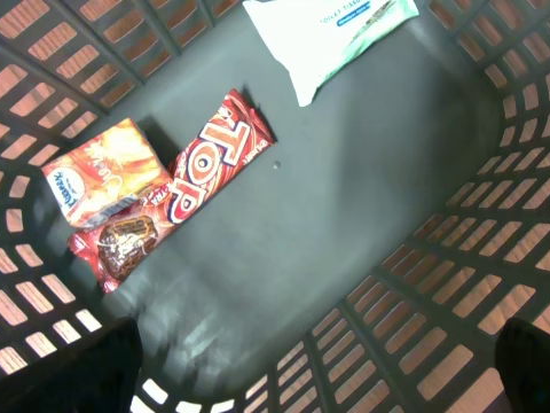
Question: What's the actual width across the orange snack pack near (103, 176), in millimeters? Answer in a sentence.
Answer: The width of the orange snack pack near (103, 176) is 62 mm.

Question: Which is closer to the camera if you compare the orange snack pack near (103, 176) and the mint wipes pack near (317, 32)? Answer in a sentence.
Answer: Looking at the orange snack pack near (103, 176) and the mint wipes pack near (317, 32), the camera sits closer to the orange snack pack.

